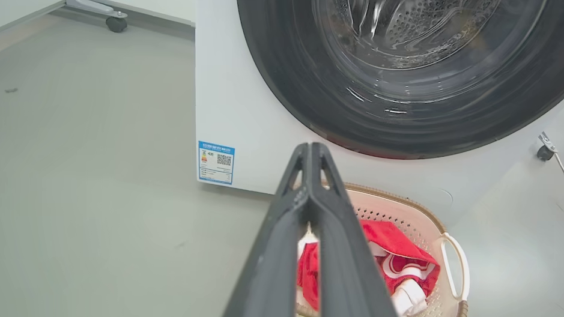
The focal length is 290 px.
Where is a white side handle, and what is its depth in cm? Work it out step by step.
Pixel: (462, 295)
Edges: (446, 232), (466, 299)
Apparent size = √((466 - 446)² + (299 - 232)²) = 70 px
True size ≈ 11.0 cm
Distance = focal length × true size / apparent size = 290 × 11.0 / 70 = 45.6 cm
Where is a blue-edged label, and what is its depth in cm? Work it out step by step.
Pixel: (217, 155)
Edges: (198, 160), (233, 165)
Apparent size = √((233 - 198)² + (165 - 160)²) = 35 px
True size ≈ 7.0 cm
Distance = focal length × true size / apparent size = 290 × 7.0 / 35 = 58.0 cm
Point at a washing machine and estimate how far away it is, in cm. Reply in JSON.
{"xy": [406, 31], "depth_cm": 44.6}
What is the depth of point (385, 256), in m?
0.533
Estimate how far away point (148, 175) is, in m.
0.649
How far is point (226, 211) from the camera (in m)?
0.626
